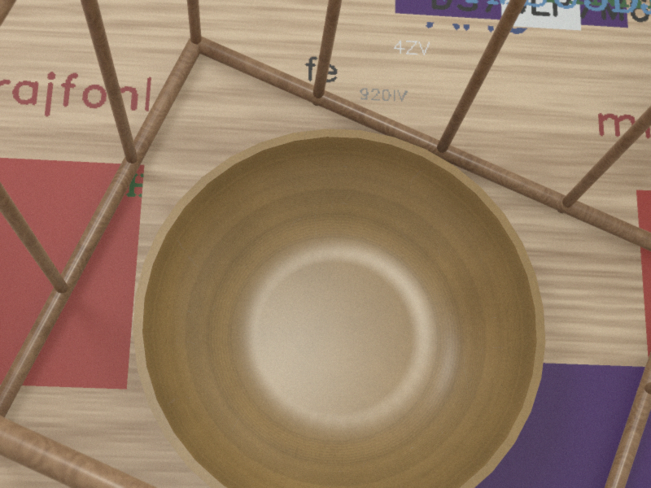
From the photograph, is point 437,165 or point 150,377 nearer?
point 150,377

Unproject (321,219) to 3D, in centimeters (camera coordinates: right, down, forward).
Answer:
(-0.1, -0.9, 36.6)

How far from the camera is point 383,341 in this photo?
358 mm

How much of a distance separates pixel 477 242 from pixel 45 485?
0.169m

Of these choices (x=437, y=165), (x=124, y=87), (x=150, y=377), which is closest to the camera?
(x=150, y=377)

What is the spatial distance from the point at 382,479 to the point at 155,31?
0.189 metres

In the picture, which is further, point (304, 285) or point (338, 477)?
point (304, 285)

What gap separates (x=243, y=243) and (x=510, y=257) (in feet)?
0.307

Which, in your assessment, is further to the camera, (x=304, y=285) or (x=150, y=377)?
(x=304, y=285)

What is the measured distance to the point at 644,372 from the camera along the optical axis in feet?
1.186

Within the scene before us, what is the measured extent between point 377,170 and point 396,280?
4.0 centimetres

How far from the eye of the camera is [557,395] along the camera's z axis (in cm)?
36.1

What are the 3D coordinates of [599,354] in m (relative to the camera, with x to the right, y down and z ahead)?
(0.100, 0.040, 0.367)

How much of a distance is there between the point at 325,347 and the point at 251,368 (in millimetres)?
27

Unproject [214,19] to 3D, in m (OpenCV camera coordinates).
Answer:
(-0.043, -0.088, 0.393)

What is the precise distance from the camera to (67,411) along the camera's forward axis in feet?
1.134

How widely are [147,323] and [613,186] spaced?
0.184 meters

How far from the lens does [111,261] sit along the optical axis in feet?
1.187

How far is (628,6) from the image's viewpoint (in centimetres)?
41.0

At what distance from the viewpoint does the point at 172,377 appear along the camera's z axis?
0.333m

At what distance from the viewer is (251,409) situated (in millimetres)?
346

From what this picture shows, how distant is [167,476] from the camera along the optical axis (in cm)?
34.2

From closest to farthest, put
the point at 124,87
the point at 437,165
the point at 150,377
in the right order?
the point at 150,377
the point at 437,165
the point at 124,87
